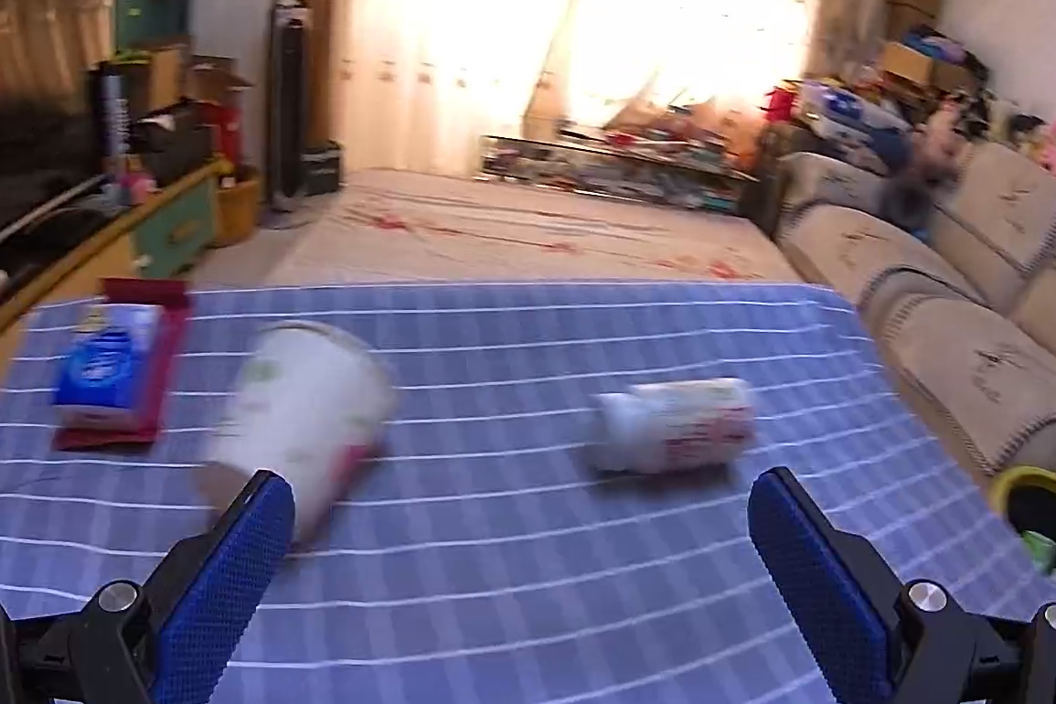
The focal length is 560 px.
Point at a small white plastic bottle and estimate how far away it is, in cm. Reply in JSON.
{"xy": [675, 422], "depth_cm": 25.8}
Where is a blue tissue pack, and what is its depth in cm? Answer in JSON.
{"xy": [108, 366], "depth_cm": 23.4}
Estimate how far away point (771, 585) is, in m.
0.222
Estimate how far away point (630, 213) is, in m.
2.246
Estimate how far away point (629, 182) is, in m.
2.425
